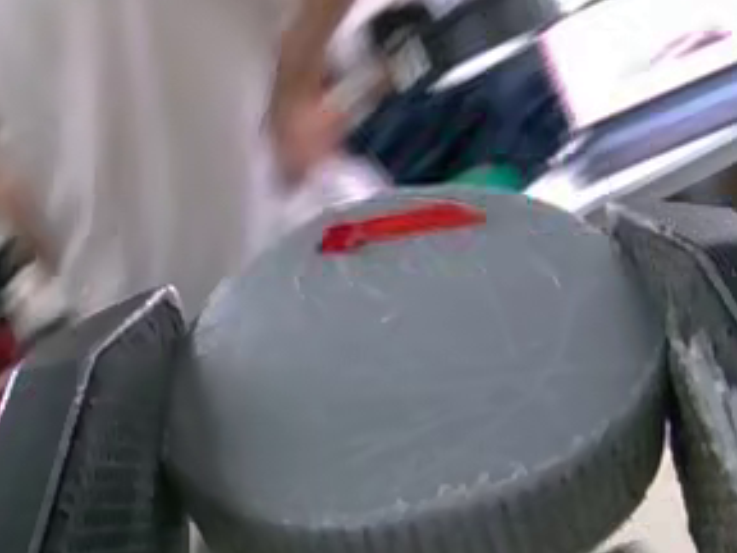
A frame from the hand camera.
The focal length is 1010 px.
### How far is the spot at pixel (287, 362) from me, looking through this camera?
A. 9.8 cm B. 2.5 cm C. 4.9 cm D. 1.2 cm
A

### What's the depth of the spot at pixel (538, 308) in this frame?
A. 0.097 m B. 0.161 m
A

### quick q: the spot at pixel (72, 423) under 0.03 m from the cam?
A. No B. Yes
A

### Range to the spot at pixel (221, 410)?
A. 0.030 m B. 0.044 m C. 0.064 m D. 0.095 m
D

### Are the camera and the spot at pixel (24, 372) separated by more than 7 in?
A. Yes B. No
B

